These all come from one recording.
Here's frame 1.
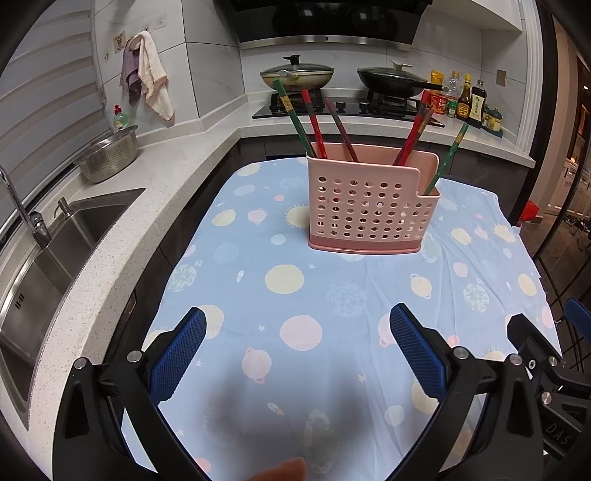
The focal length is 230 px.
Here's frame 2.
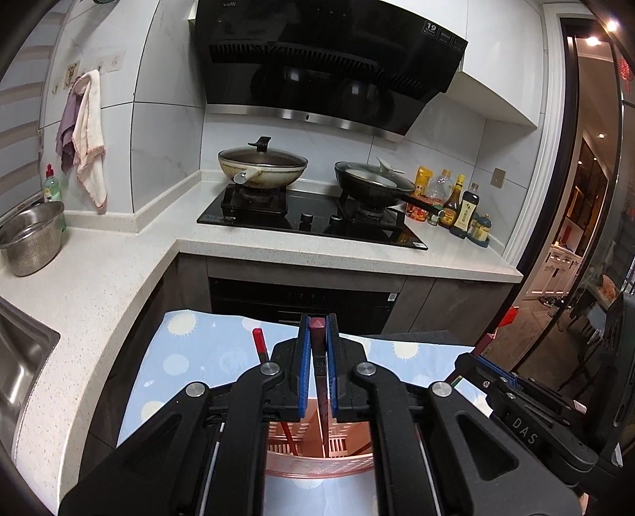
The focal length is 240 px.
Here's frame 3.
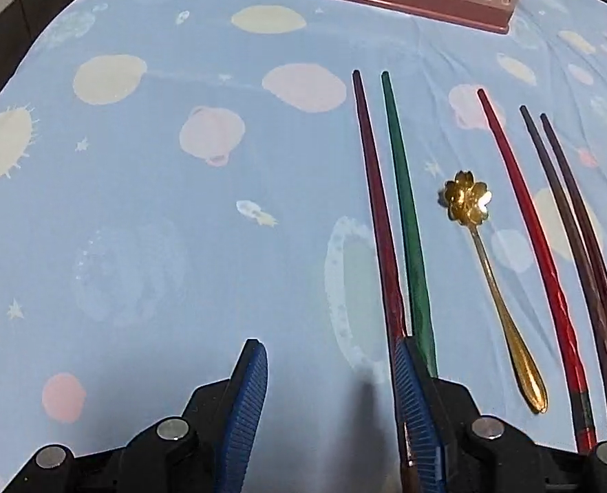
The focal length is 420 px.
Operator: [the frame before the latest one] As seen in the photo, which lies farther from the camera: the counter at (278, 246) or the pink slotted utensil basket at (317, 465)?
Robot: The counter is deeper.
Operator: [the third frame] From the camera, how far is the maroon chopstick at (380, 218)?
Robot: That's 19.2 centimetres.
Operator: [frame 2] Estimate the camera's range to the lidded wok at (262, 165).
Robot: Approximately 68.9 centimetres.
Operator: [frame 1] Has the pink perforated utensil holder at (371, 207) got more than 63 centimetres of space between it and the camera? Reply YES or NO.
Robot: NO.
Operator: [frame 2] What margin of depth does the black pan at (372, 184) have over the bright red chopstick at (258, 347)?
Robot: By about 59.7 centimetres.
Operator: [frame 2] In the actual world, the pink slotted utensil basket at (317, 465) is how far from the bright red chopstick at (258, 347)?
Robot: They're about 13.5 centimetres apart.
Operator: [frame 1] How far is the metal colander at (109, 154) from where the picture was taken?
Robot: Close to 49.3 centimetres.
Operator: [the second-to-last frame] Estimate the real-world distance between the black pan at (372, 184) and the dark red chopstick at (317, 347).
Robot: roughly 74.8 centimetres
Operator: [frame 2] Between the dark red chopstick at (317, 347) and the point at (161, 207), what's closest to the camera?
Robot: It's the dark red chopstick at (317, 347).
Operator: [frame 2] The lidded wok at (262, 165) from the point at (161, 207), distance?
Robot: Approximately 36.2 centimetres.
